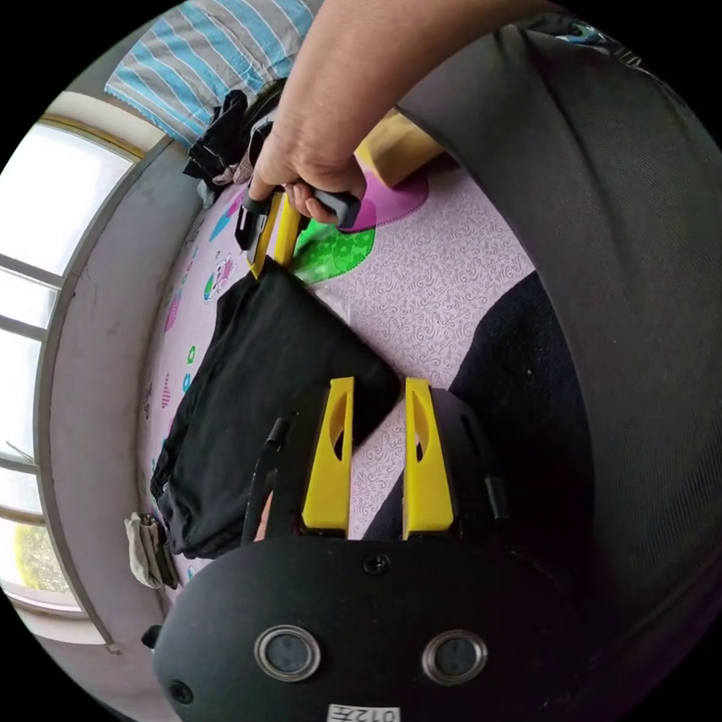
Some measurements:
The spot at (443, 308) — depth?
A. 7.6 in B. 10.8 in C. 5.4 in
A

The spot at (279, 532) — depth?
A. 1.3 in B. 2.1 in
B

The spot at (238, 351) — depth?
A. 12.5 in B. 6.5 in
A

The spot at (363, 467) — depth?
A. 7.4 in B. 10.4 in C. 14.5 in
A

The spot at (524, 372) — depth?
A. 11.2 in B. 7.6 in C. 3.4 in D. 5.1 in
D

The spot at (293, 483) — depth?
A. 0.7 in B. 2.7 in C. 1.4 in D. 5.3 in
B

